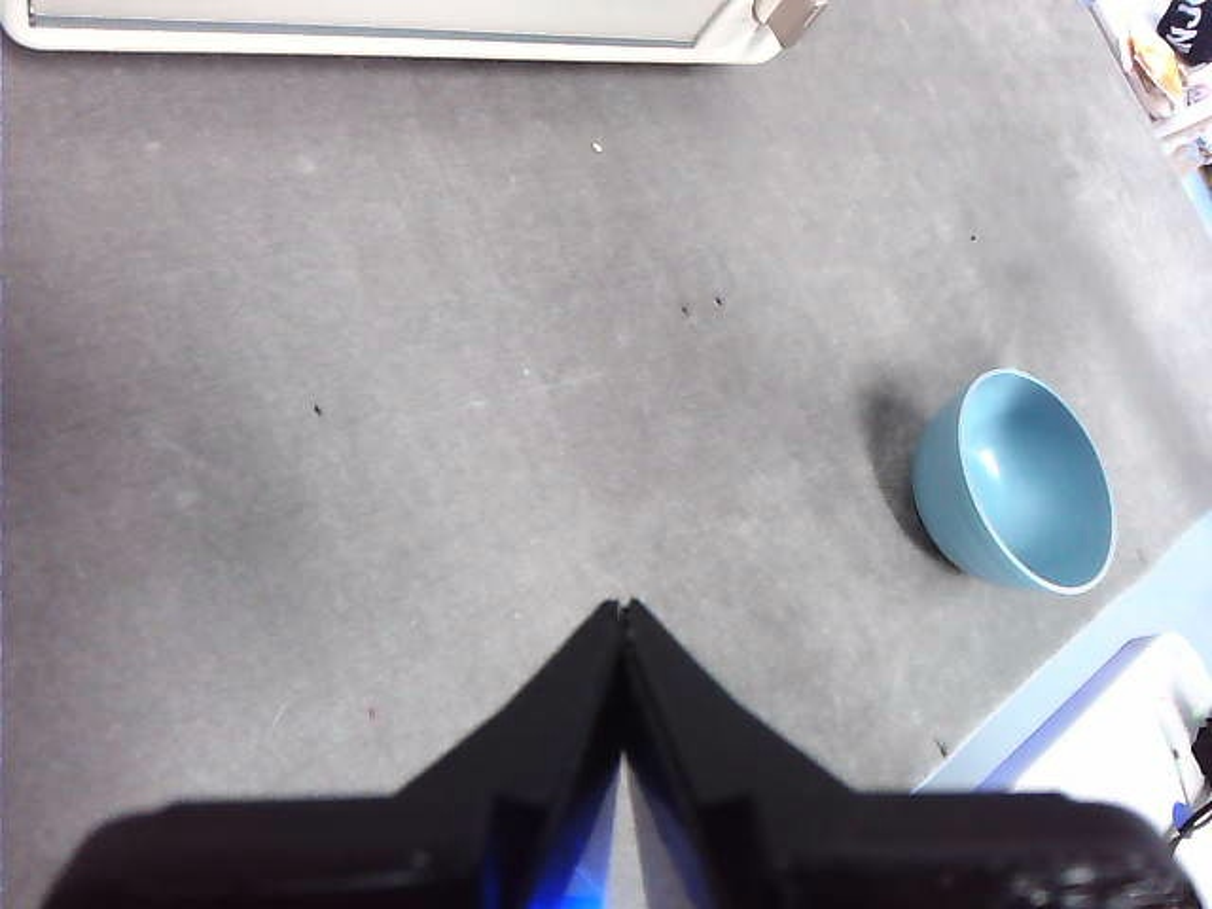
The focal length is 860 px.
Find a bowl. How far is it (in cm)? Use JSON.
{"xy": [1023, 483], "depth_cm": 50.0}
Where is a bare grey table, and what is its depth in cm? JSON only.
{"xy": [381, 419], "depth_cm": 33.1}
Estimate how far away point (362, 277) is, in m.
0.346
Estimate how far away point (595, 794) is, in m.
0.099
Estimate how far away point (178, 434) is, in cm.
29.3
